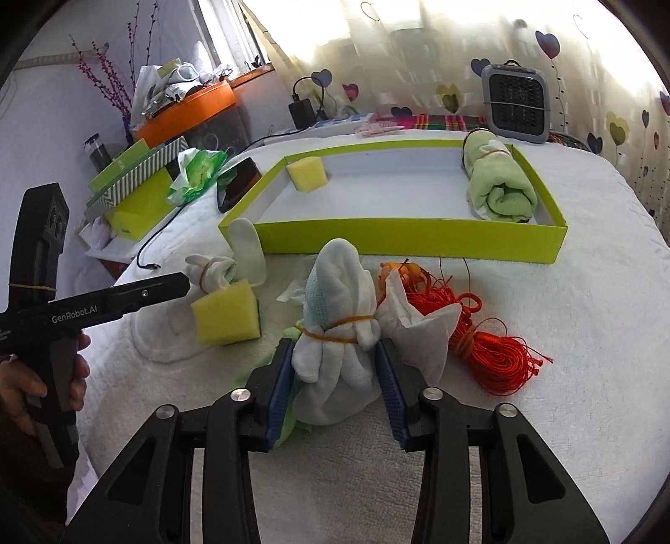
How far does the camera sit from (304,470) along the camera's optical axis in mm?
100

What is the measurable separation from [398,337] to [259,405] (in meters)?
0.063

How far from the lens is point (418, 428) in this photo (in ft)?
0.212

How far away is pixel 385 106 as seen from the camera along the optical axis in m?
0.473

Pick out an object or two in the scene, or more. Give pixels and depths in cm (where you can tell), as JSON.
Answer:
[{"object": "yellow sponge", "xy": [307, 174], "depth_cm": 26.1}, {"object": "red cord hank", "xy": [486, 347]}, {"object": "rolled green cloth", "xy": [498, 184], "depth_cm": 14.7}, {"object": "green tray", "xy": [411, 241], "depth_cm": 16.3}, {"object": "white towel", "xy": [338, 373], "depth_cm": 10.0}]

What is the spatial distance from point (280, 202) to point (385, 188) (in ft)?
0.386

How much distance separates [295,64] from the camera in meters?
0.426

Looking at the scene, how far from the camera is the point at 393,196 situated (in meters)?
0.226

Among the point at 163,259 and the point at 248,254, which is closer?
the point at 248,254

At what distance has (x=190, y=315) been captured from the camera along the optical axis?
0.652ft

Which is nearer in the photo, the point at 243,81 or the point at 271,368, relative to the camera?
the point at 271,368

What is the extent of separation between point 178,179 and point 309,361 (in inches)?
18.96

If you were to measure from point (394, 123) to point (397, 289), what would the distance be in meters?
0.432

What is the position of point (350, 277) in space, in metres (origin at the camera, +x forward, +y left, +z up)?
(0.106, -0.007, 0.001)

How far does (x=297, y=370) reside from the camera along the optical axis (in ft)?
0.322

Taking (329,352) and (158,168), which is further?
(158,168)

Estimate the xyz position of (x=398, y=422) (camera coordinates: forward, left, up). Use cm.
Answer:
(7.1, -2.1, -4.5)

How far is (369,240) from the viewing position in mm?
173
